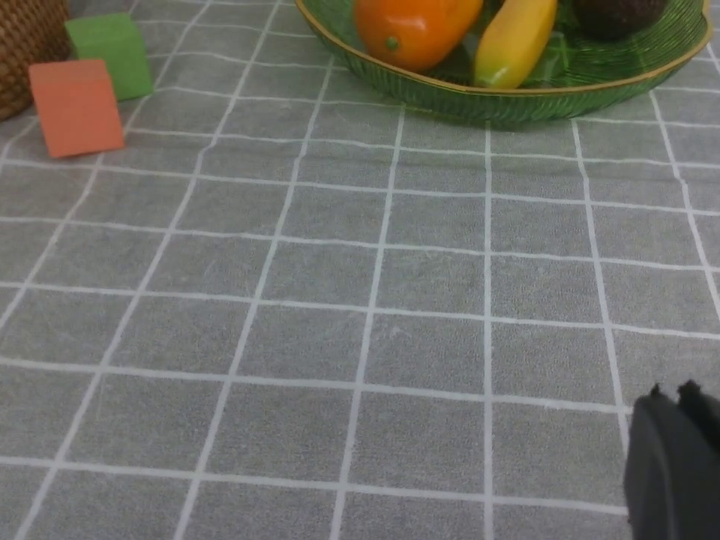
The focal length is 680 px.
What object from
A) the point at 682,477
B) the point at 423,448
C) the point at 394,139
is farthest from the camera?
the point at 394,139

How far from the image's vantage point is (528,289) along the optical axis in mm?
288

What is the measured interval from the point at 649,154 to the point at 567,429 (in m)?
0.182

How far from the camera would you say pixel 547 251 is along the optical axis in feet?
0.997

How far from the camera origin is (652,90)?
1.303 feet

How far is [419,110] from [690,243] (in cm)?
16.4

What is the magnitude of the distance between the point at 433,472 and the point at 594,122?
23.6cm

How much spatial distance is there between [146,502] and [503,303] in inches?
6.08

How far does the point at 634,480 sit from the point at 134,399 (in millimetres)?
199

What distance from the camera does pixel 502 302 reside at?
283 mm

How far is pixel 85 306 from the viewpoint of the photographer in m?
0.290

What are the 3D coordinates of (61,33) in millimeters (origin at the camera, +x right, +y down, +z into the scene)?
(-180, -143, 431)

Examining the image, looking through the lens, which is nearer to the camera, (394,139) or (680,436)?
(680,436)

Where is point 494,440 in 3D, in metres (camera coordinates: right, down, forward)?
(0.048, 0.061, 0.238)

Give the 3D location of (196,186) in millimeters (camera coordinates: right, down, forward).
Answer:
(-80, -41, 345)

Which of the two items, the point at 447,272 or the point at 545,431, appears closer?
the point at 545,431

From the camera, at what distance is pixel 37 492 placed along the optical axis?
0.231 metres

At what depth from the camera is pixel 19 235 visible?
32.2cm

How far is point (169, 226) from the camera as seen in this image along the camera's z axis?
324 millimetres

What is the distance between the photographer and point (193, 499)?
0.744ft

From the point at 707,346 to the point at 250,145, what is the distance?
0.797 ft

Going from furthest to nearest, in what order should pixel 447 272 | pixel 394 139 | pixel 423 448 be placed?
pixel 394 139, pixel 447 272, pixel 423 448

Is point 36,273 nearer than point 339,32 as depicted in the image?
Yes
